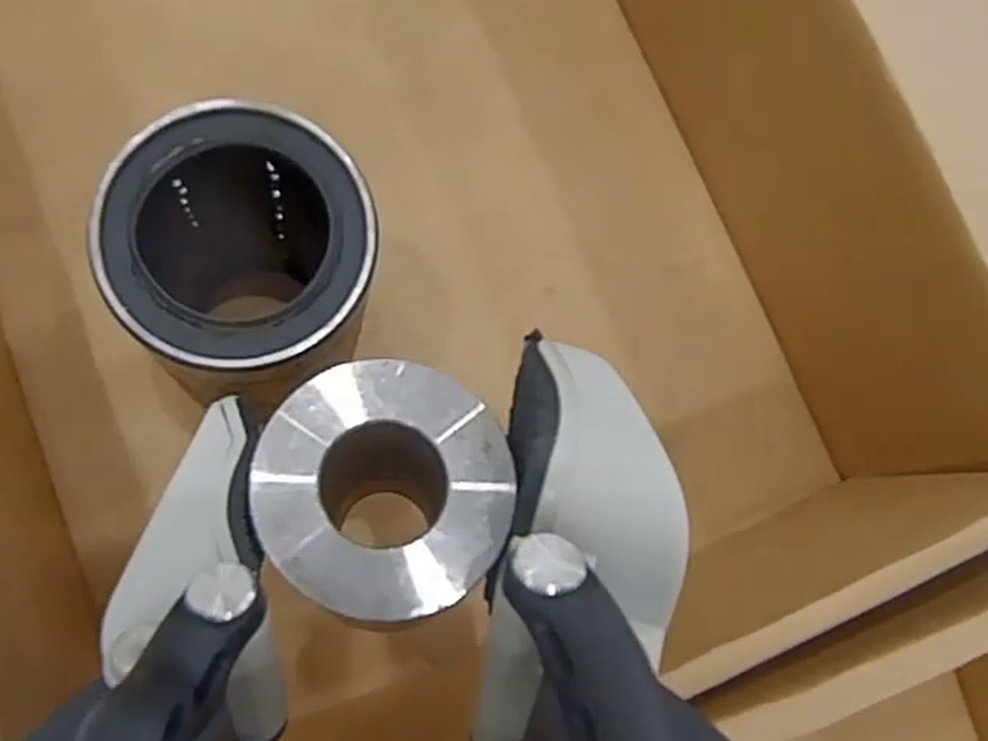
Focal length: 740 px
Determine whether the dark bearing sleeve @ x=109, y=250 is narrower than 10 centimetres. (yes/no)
Yes.
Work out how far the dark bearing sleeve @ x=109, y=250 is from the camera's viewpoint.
From where the picture was taken, the dark bearing sleeve @ x=109, y=250 is about 0.128 metres away.
